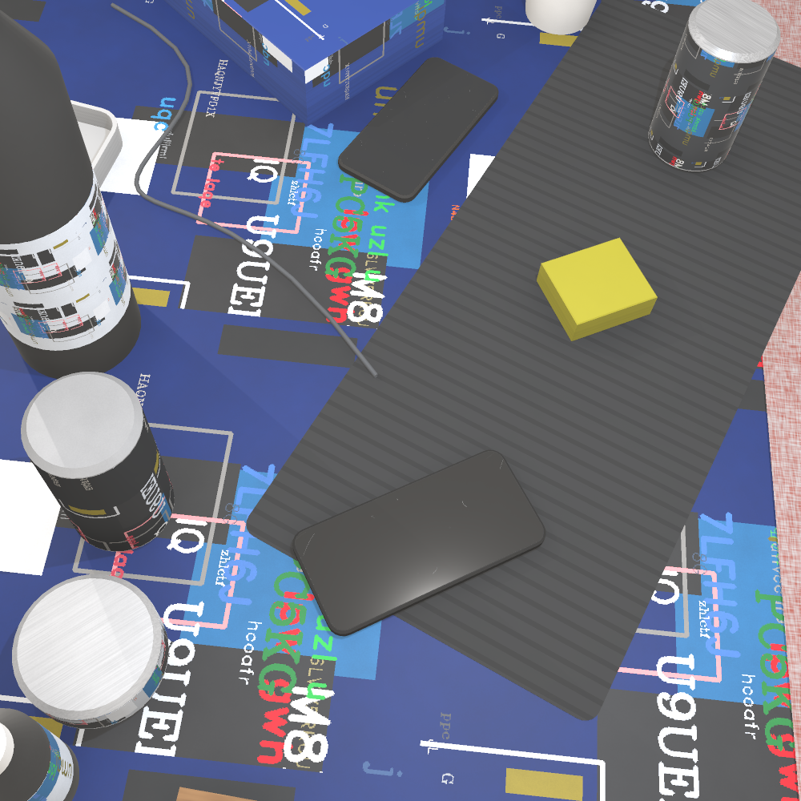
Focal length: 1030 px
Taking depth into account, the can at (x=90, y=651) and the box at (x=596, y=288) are 41.7 centimetres apart.
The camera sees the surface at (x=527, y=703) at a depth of 62.1 centimetres.
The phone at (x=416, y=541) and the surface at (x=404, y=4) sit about 43.5 centimetres from each other.
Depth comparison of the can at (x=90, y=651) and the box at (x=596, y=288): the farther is the box.
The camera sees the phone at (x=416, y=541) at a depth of 65.8 centimetres.
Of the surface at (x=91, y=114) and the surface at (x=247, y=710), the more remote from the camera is the surface at (x=91, y=114).
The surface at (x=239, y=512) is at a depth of 67.2 centimetres.
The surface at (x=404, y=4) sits 81.7 centimetres from the camera.
